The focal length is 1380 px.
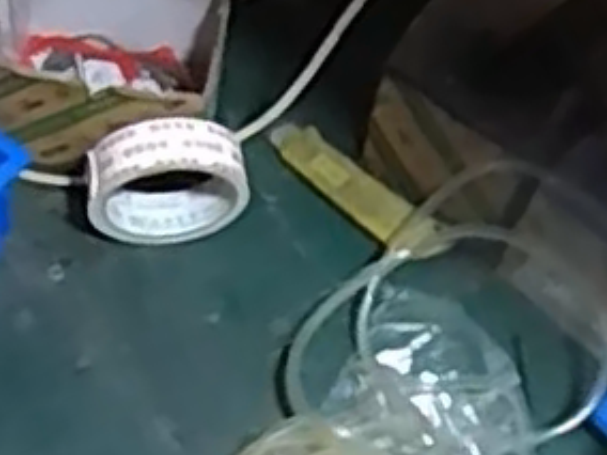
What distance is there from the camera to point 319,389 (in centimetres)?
81.7

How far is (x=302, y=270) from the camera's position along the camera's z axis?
855mm

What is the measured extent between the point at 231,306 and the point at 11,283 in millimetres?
134

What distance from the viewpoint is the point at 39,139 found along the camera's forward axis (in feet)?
2.751

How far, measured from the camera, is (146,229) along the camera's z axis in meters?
0.853

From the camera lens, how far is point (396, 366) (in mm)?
829

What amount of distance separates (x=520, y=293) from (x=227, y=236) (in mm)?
183

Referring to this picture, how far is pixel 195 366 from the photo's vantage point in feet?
2.706

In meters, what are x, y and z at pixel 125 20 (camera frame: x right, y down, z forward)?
(-0.116, -0.135, 0.890)

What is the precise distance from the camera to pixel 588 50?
0.896 m

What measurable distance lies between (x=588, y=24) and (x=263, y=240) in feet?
0.798

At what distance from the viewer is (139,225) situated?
0.850 meters

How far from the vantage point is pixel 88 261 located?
2.755ft

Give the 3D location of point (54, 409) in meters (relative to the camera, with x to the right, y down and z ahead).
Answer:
(-0.144, 0.105, 0.792)

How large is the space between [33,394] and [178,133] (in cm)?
17.3

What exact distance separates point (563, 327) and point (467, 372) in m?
0.071

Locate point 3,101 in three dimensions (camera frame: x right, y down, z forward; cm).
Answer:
(-17.9, -7.5, 81.3)
